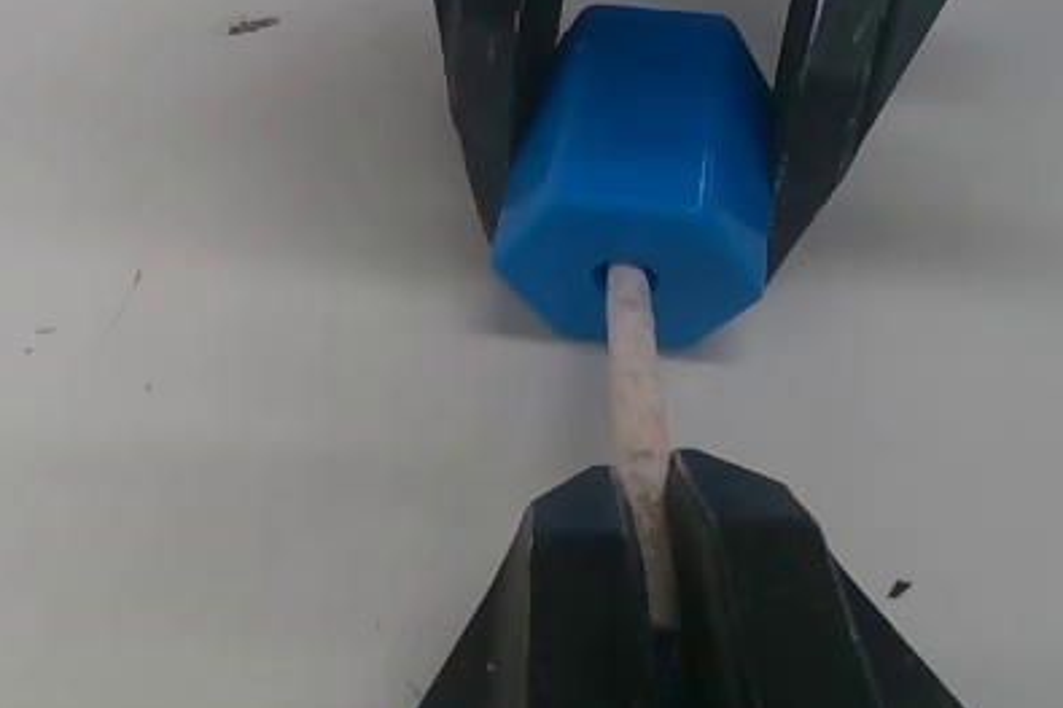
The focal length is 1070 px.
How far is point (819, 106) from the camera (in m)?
0.116
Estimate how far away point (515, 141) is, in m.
0.125
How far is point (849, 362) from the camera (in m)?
0.131
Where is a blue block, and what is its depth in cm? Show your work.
Position in the image: (639, 170)
Endpoints: (514, 166), (771, 188)
Span in the image = sqrt((771 - 514)**2 + (188 - 166)**2) = 258 px
Physical span ~ 2.9 cm
Depth = focal length * physical span / span in the image = 1070 * 2.9 / 258 = 12.0 cm
